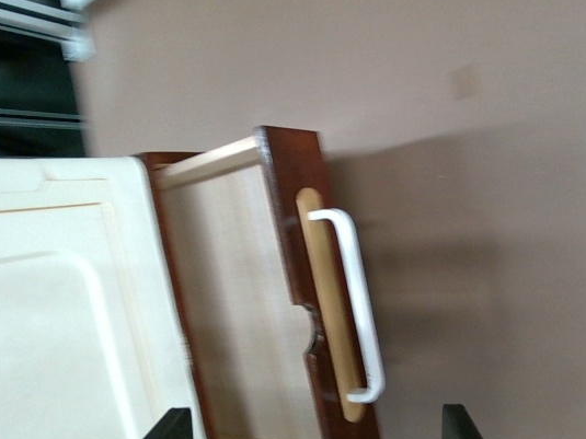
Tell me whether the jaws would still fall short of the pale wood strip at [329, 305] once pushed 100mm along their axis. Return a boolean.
True
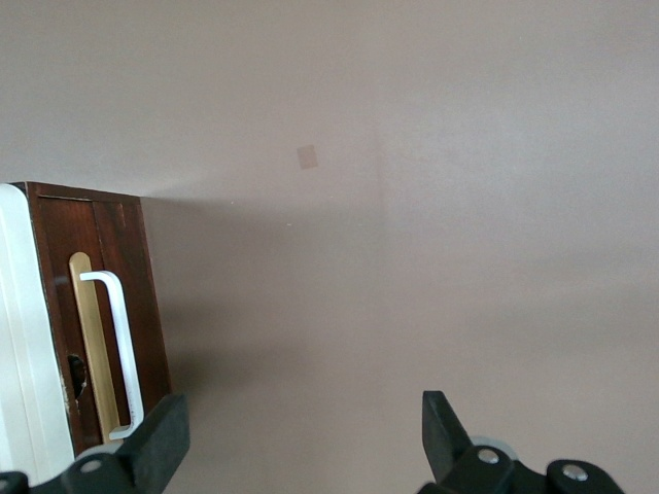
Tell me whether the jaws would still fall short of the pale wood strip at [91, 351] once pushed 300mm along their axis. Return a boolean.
False
